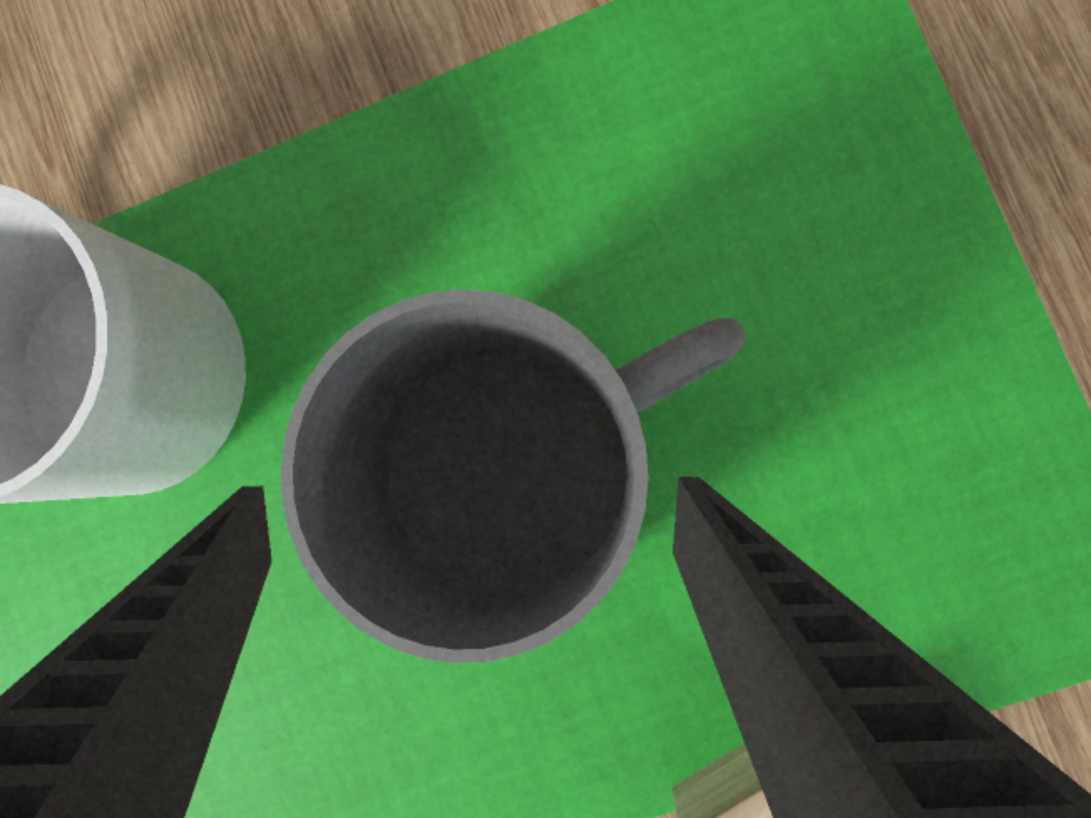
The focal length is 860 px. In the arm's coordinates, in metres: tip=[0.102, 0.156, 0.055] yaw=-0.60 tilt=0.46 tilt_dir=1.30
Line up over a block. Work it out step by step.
Block: at (727, 813)
Where the gripper would land: (535, 494)
Offset right in the image: about 0.054 m
Offset up in the image: about -0.086 m
Image right, in the arm's axes = (cos(yaw), sin(yaw)) = (cos(-0.60), sin(-0.60)) = (0.825, -0.565)
Image up, in the arm's axes = (-sin(yaw), cos(yaw)) = (0.565, 0.825)
Move = offset right * image right + offset up * image up = 0.054 * (0.825, -0.565) + (-0.086) * (0.565, 0.825) = (-0.004, -0.101) m
Goal = tip + move = (0.102, 0.156) + (-0.004, -0.101) = (0.098, 0.055) m
Length of the move = sqrt((-0.004)^2 + (-0.101)^2) = 0.101 m
Lined up already (within 0.02 m)? 0.101 >= 0.02, so no
